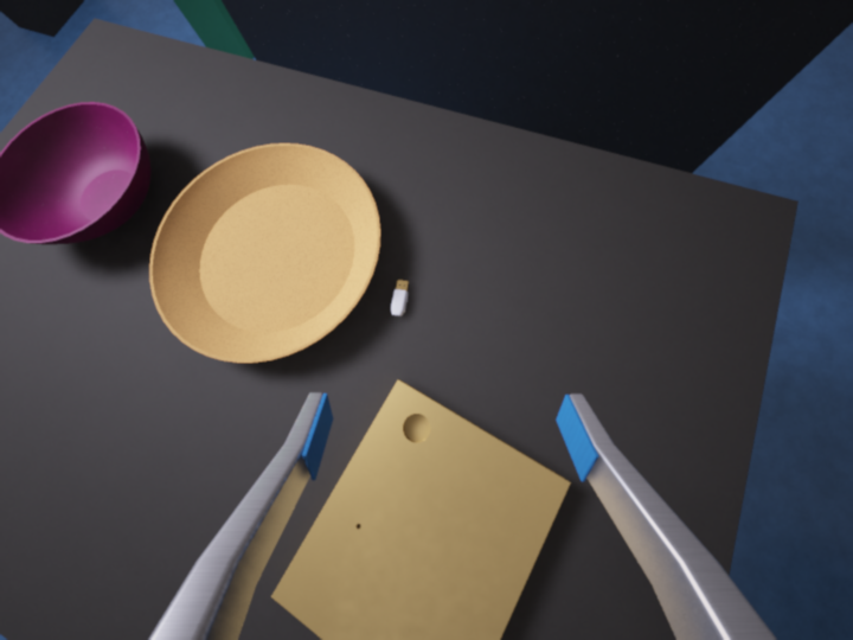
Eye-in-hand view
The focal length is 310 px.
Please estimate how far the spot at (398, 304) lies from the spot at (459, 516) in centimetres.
20.7
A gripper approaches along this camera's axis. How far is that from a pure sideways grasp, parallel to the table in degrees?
75
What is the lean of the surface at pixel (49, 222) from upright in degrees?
49
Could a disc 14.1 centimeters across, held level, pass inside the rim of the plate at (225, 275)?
Yes.
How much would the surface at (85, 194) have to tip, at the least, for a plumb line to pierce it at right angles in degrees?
1
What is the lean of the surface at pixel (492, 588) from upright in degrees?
90
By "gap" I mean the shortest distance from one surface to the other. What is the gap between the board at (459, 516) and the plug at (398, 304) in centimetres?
6.8
